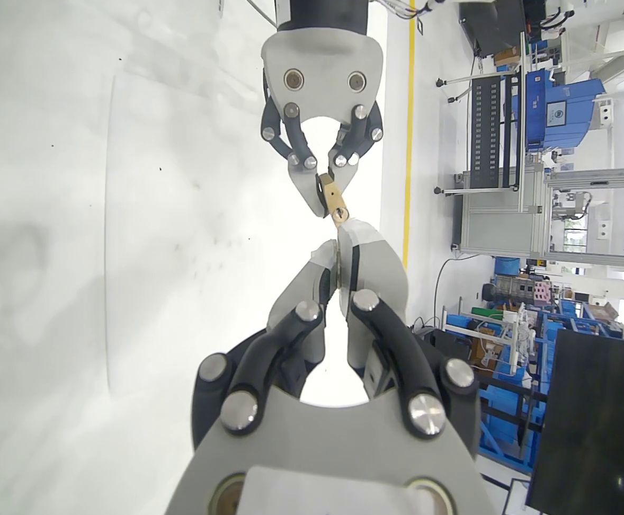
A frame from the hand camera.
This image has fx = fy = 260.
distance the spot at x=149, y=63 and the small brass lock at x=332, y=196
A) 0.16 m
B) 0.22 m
B

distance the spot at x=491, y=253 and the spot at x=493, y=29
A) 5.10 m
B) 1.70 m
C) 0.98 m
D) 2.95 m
D

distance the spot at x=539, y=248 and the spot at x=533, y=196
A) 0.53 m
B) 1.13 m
A

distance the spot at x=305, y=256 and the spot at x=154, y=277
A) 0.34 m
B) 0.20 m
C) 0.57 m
B

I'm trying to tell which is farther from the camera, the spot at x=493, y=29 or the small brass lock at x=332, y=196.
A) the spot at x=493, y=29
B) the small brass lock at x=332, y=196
A

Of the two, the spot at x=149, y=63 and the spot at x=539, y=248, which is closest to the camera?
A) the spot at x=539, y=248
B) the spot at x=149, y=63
B

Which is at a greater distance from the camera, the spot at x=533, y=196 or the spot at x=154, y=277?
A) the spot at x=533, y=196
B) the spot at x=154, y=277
A

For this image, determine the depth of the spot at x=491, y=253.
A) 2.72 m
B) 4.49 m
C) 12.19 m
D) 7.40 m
A

